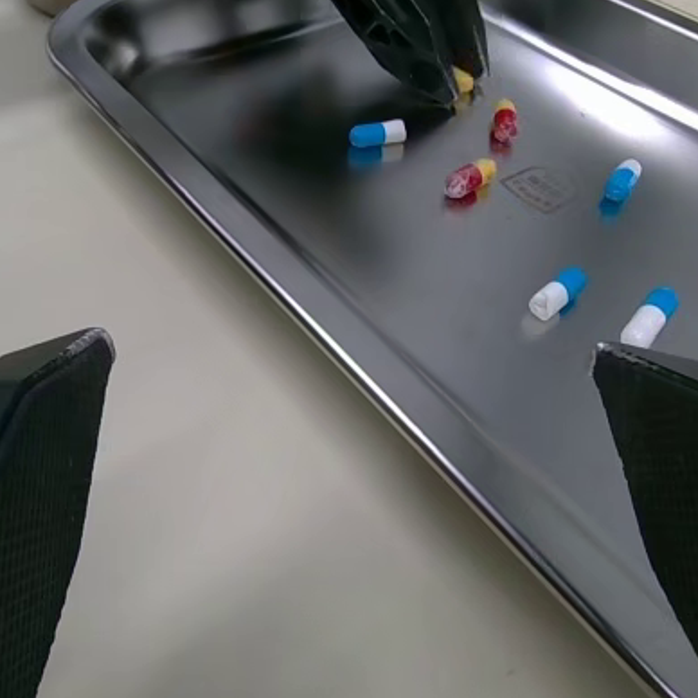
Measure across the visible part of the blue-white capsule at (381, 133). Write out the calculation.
Actual size ≈ 2.0 cm
Edge pixels: (349, 138), (406, 130)
Size in pixels = √((406 - 349)² + (138 - 130)²) = 58 px
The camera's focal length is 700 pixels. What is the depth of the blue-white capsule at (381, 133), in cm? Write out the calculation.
Depth = focal length × actual size / size in pixels = 700 × 2.0 / 58 = 24.1 cm
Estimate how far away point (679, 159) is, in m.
0.238
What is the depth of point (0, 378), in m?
0.076
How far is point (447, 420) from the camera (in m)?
0.134
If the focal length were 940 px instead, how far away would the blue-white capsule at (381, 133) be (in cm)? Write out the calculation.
Depth = focal length × actual size / size in pixels = 940 × 2.0 / 58 = 32.4 cm
